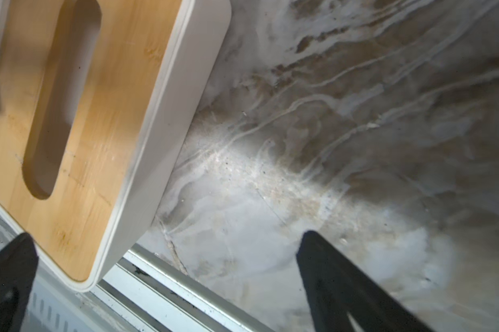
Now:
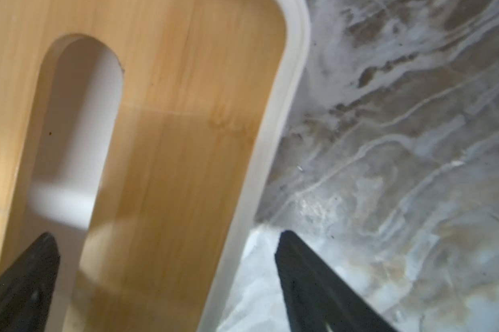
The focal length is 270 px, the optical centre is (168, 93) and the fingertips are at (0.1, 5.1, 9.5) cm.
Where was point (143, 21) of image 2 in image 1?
out of view
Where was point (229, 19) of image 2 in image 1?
out of view
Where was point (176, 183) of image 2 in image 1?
[122, 88]
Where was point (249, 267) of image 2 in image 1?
[200, 186]
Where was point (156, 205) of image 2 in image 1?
[114, 102]
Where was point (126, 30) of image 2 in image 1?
out of view
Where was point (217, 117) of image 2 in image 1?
[149, 47]
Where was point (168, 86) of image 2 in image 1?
[124, 25]
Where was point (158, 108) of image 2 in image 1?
[117, 39]
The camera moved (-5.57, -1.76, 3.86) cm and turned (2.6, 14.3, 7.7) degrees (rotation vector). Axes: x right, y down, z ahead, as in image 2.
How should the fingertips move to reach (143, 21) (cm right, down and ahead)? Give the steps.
Match in image 1: out of view, so can't triangulate
Estimated depth: about 8.3 cm
Right of the camera = (x - centre x) * depth / focal length = (143 - 168) * 8.3 / 270 = -0.8 cm
Down from the camera = (y - centre y) * depth / focal length = (21 - 93) * 8.3 / 270 = -2.2 cm
From the fingertips = (right, down, depth) - fingertips = (-0.8, -2.2, 8.3) - (0.1, 5.1, 9.5) = (-0.9, -7.3, -1.2) cm
Between the fingers? no
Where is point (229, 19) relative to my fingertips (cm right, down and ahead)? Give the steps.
Match in image 1: out of view, so can't triangulate
Estimated depth: about 8.0 cm
Right of the camera = (x - centre x) * depth / focal length = (229 - 168) * 8.0 / 270 = 1.8 cm
Down from the camera = (y - centre y) * depth / focal length = (19 - 93) * 8.0 / 270 = -2.2 cm
From the fingertips = (right, down, depth) - fingertips = (1.8, -2.2, 8.0) - (0.1, 5.1, 9.5) = (1.7, -7.3, -1.5) cm
Between the fingers? no
